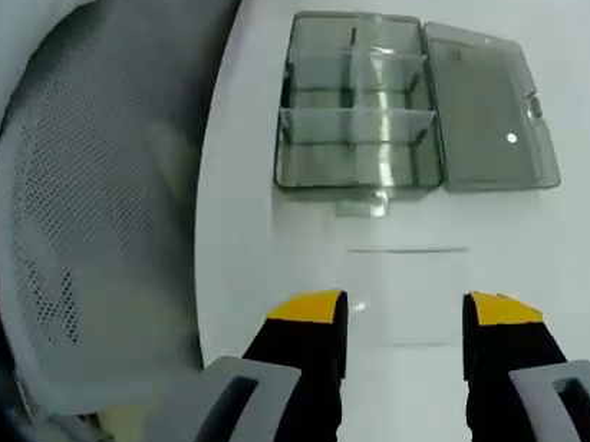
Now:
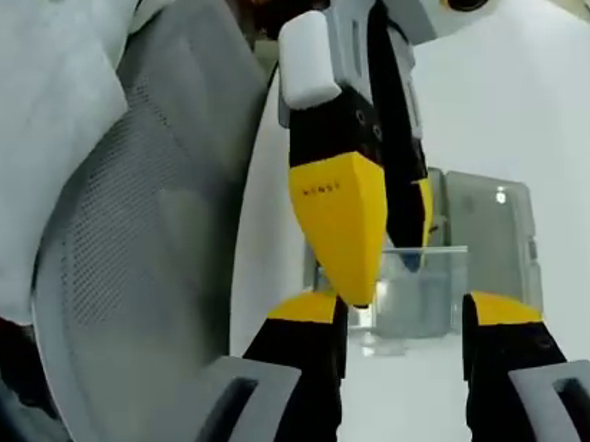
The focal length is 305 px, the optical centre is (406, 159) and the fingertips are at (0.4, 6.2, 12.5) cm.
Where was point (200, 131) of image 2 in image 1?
[173, 24]
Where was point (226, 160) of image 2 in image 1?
[198, 62]
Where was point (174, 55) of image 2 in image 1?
out of view
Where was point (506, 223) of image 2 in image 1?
[499, 76]
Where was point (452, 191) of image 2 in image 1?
[434, 44]
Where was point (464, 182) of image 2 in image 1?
[446, 35]
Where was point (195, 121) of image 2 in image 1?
[169, 14]
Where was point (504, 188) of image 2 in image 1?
[492, 43]
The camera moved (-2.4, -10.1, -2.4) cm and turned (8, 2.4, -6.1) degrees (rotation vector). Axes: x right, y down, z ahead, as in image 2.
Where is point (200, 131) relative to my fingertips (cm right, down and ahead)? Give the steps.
Match in image 1: (173, 24)
Lens distortion: too large to triangulate
Depth by eye: about 23.8 cm
Right of the camera: about -19.3 cm
Down from the camera: about -2.7 cm
Offset = (right, down, depth) - fingertips = (-19.3, -2.7, 23.8) - (0.4, 6.2, 12.5) = (-19.7, -8.9, 11.3) cm
Between the fingers? no
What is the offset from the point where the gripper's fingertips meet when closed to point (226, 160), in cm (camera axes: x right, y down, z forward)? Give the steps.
Match in image 1: (198, 62)
Lens distortion: too large to triangulate
Depth by eye: about 27.5 cm
Right of the camera: about -18.5 cm
Down from the camera: about 0.0 cm
Offset = (right, down, depth) - fingertips = (-18.5, 0.0, 27.5) - (0.4, 6.2, 12.5) = (-18.9, -6.2, 15.0) cm
Between the fingers? no
